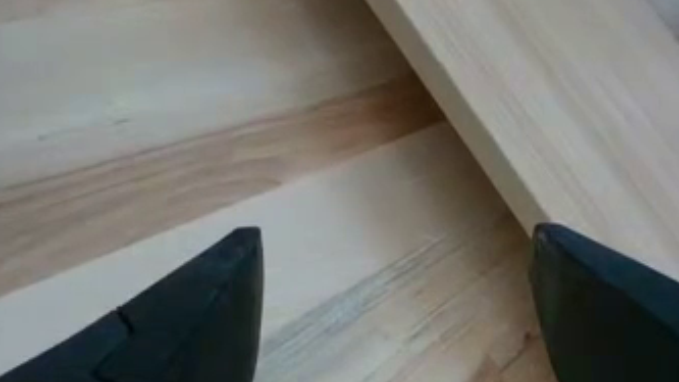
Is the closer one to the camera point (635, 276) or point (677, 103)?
point (635, 276)

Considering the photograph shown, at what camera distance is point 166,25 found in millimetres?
252

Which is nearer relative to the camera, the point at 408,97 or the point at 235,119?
the point at 235,119

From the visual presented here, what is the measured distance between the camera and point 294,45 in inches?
11.08

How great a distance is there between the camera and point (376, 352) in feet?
0.764

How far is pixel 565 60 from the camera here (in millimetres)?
296

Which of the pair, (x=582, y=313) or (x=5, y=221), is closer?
(x=582, y=313)

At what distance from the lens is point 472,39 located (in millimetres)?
268

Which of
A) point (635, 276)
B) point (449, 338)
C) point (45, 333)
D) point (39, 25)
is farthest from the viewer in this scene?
point (449, 338)

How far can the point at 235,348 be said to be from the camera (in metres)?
0.088

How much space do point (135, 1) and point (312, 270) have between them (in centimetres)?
12.4

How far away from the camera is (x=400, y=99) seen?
0.300 meters

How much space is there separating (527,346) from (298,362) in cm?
10.2

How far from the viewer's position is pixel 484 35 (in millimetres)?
273

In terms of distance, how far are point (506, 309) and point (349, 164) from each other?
87 millimetres

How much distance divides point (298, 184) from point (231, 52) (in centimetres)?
6.2

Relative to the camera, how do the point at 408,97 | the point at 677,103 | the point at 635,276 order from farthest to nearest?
1. the point at 677,103
2. the point at 408,97
3. the point at 635,276

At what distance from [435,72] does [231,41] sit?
83 millimetres

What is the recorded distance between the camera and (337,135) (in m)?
0.271

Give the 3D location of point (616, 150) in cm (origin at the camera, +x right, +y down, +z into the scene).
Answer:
(11.9, -1.8, 28.3)

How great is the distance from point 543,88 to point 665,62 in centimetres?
11.4

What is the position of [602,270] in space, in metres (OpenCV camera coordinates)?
(0.034, 0.010, 0.087)

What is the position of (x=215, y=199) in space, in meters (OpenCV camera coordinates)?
(-0.043, 0.002, 0.229)
